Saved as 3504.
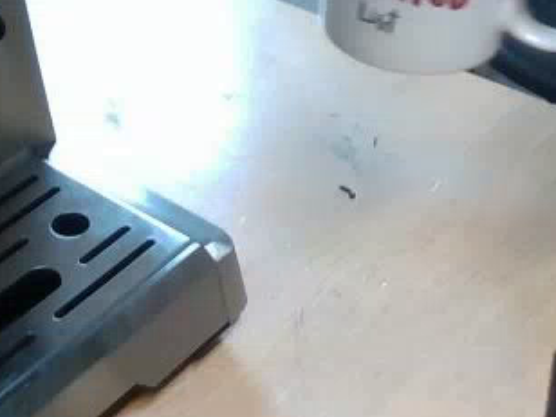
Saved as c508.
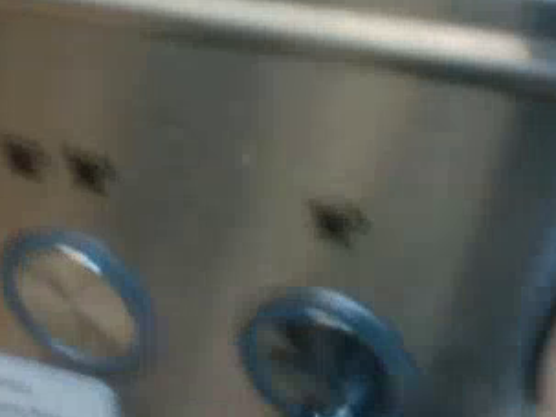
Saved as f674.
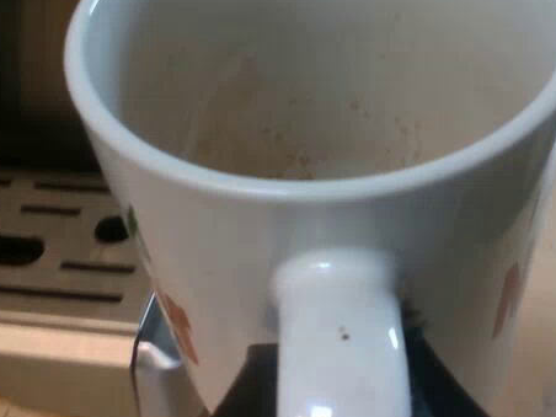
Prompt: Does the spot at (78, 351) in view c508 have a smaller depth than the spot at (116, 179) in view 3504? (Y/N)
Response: Y

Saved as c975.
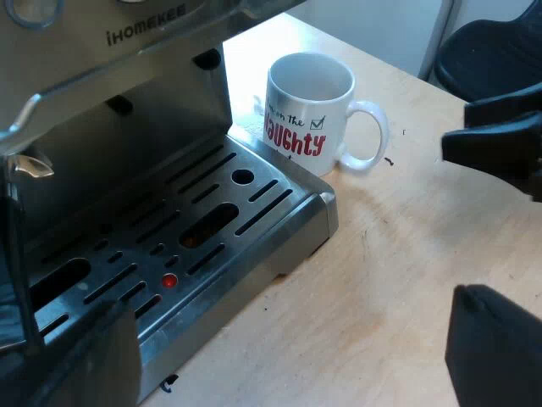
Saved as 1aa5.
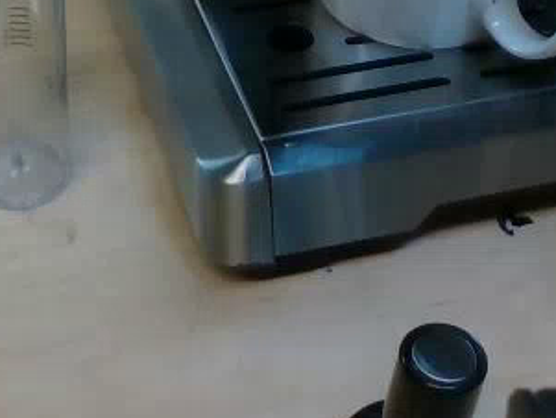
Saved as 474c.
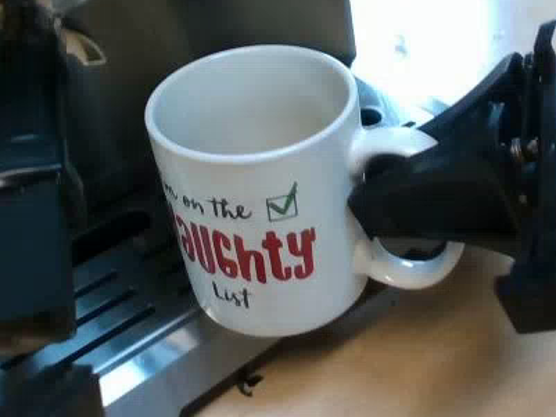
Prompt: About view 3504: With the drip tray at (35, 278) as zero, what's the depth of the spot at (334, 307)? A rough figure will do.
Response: approx. 8cm

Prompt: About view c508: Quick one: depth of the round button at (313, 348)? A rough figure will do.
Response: approx. 12cm

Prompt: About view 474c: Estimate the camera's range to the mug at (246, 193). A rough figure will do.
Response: approx. 30cm

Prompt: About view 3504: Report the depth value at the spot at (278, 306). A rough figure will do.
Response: approx. 56cm

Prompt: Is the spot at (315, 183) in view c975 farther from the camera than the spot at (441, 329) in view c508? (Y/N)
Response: Y

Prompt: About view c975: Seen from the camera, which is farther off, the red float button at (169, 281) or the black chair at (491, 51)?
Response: the black chair

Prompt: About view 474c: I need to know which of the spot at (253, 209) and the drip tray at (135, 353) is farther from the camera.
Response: the drip tray at (135, 353)

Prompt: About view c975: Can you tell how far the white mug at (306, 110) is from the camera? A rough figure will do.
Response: approx. 44cm

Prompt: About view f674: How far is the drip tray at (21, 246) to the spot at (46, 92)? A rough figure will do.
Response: approx. 8cm

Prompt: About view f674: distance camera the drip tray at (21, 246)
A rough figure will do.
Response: approx. 36cm

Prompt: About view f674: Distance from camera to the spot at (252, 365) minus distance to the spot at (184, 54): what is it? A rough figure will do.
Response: approx. -6cm

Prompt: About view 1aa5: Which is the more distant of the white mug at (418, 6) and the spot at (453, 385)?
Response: the white mug at (418, 6)

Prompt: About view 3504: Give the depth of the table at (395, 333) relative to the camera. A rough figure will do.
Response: approx. 56cm

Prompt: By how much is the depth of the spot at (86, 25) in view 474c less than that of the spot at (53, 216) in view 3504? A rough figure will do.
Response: 12cm

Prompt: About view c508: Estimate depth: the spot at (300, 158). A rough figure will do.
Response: approx. 11cm

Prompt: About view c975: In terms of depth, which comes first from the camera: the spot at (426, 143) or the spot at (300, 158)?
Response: the spot at (300, 158)

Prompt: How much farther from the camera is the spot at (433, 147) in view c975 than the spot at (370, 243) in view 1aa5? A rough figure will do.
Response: 12cm

